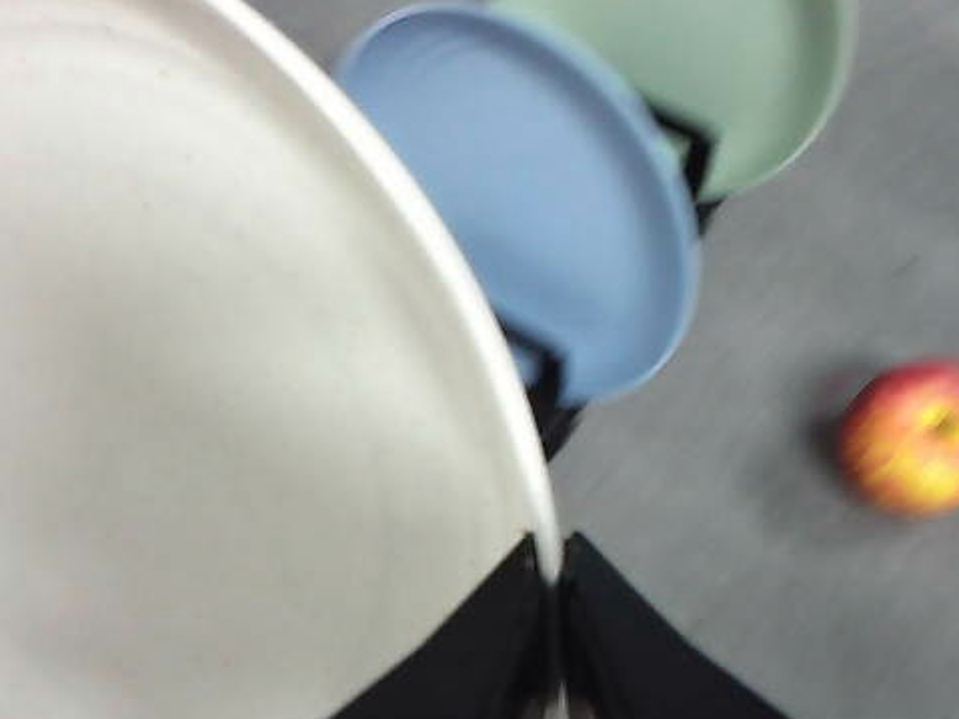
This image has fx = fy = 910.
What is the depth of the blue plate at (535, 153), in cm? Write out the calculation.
Real span ≈ 17.8 cm
Edges: (430, 2), (670, 355)
Apparent span = √((670 - 430)² + (355 - 2)²) = 427 px
Distance = focal length · real span / apparent span = 910 · 17.8 / 427 = 37.9 cm
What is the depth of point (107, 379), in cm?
16.9
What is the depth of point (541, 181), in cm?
42.2
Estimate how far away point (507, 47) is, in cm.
37.8
